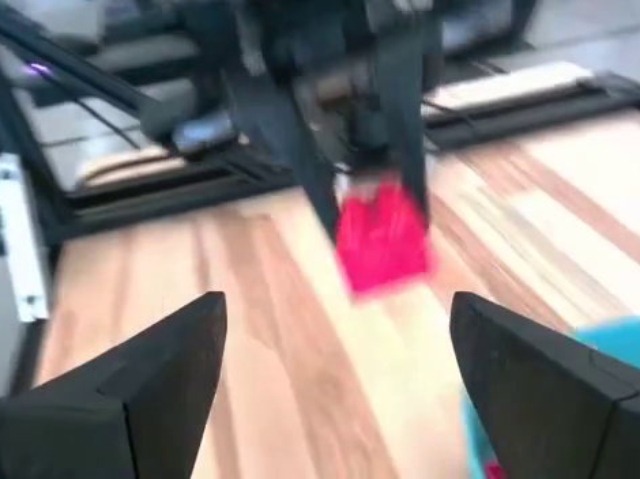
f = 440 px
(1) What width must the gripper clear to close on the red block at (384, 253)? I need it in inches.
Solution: 1.4in.
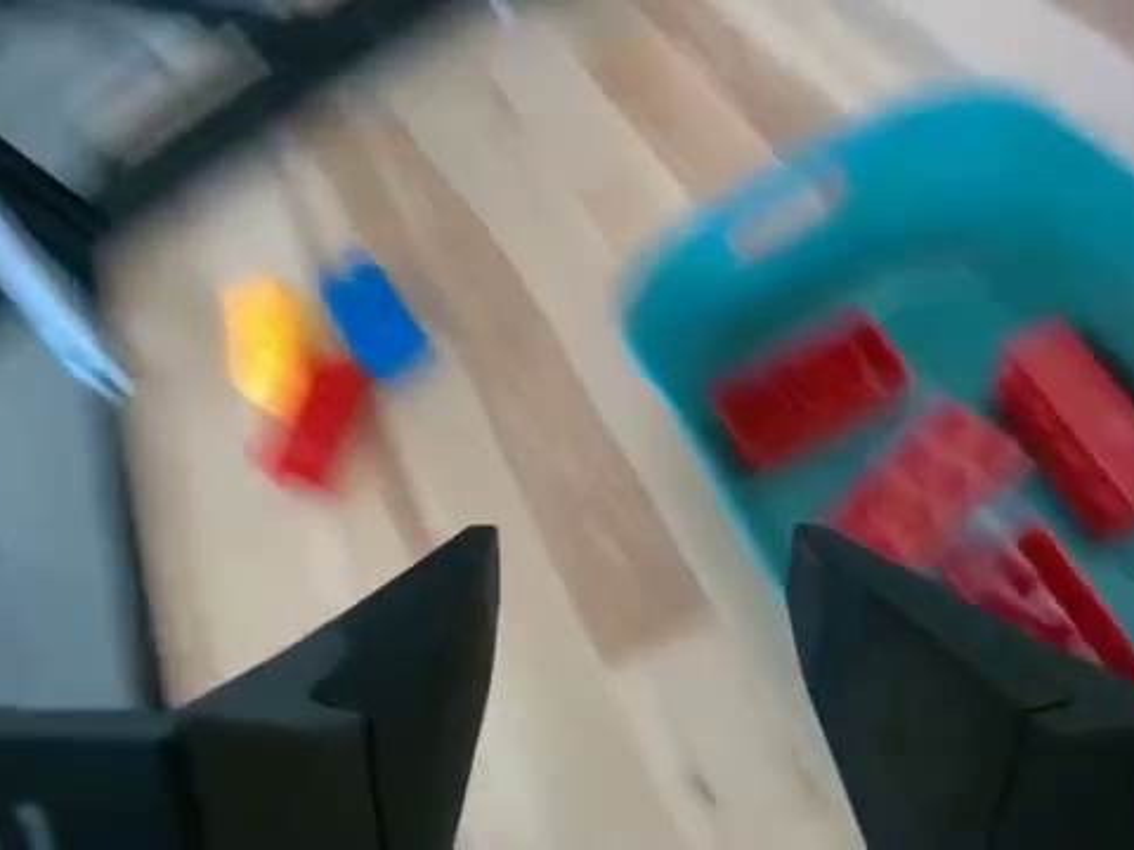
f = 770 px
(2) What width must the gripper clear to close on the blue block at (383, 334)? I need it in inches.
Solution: 1.3in.
